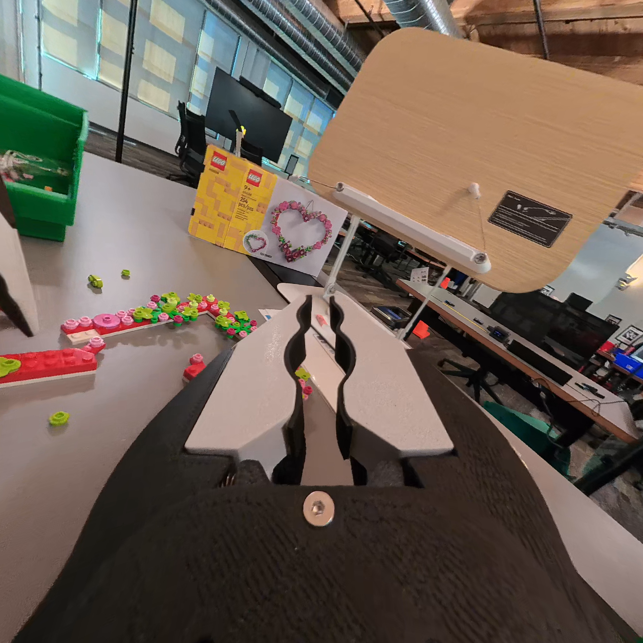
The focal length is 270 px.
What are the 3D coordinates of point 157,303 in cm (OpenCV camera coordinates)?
(-14.7, -1.6, 24.2)

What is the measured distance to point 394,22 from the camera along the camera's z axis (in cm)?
388.0

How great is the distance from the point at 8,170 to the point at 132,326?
0.320m

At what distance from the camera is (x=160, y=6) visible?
14.764 ft

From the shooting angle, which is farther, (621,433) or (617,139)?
(621,433)

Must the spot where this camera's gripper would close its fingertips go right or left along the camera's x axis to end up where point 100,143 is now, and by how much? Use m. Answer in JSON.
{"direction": "left", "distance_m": 3.054}

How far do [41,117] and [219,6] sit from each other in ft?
21.956

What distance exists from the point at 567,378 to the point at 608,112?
1.228 meters

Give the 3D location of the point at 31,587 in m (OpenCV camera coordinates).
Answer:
(-0.104, 0.096, 0.097)

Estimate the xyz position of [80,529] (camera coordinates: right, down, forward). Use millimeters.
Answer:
(-102, 88, 114)

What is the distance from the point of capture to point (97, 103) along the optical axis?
424.2cm

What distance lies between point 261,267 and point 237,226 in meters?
0.077

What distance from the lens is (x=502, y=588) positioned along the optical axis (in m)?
0.041

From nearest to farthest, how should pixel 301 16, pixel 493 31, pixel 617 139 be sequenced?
pixel 617 139 → pixel 493 31 → pixel 301 16

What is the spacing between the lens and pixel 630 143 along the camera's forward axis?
0.271m

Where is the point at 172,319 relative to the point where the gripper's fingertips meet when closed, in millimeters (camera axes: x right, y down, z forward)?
(-133, 12, 90)

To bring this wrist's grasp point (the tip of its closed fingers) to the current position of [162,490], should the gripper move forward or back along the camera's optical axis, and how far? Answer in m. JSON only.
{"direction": "back", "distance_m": 0.097}

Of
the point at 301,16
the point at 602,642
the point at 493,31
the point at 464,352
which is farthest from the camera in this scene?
the point at 301,16

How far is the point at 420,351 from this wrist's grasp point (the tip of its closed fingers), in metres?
2.795

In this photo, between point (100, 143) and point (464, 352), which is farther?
point (100, 143)

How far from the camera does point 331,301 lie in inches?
4.98

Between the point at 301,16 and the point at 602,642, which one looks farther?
the point at 301,16

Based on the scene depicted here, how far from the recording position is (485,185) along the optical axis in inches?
12.28

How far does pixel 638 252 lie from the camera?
4.591 metres

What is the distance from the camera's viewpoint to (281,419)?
71 mm

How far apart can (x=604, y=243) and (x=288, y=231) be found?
6.903 metres

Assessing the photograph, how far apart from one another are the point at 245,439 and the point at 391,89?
0.450 m
